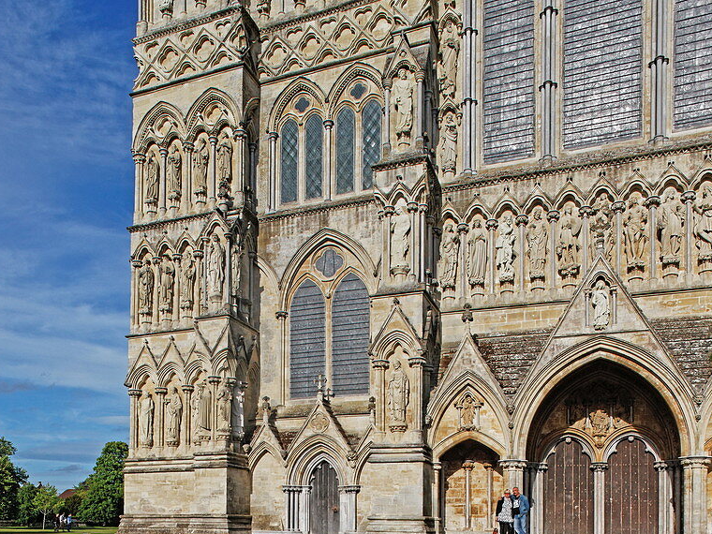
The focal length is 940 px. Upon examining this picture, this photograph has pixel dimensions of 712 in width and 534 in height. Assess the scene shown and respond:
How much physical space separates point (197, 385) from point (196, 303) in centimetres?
249

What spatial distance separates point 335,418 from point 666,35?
13518 millimetres

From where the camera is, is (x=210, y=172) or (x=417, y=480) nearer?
(x=417, y=480)

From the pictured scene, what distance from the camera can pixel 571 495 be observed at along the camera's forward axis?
2440cm

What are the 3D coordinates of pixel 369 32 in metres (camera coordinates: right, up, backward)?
(0.40, 6.96, -27.75)

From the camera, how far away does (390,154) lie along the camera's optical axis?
26.2 m

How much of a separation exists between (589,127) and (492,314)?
5.71 m

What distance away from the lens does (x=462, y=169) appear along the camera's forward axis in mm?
26963

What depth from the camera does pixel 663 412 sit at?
23.4 metres

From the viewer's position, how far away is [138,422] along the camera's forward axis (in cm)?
2786

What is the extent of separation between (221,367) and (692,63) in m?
15.0

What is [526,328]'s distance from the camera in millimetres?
24978

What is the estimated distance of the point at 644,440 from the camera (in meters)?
23.8

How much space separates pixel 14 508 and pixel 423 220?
57.1 m

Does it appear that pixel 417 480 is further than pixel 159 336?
No

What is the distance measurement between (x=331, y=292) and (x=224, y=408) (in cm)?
457

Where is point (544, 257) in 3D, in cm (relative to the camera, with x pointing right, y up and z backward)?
(498, 27, -2521)

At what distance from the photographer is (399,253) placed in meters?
25.3

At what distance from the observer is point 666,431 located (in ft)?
76.9

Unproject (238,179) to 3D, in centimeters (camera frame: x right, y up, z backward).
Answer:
(-356, 265, -2817)
